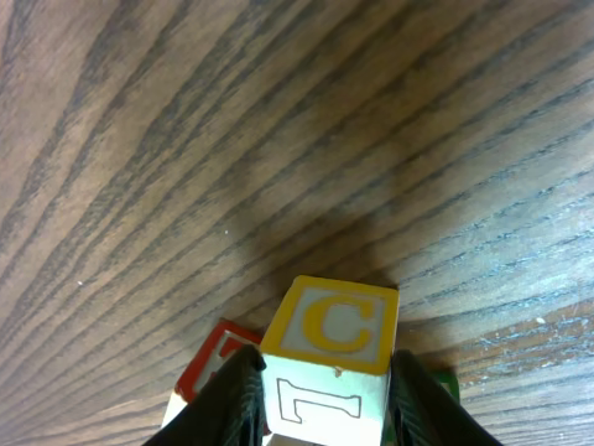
Give the two-axis move, ignoring depth, that centers the gripper on the yellow-topped letter cube. 0.2 centimeters left, 0.7 centimeters up
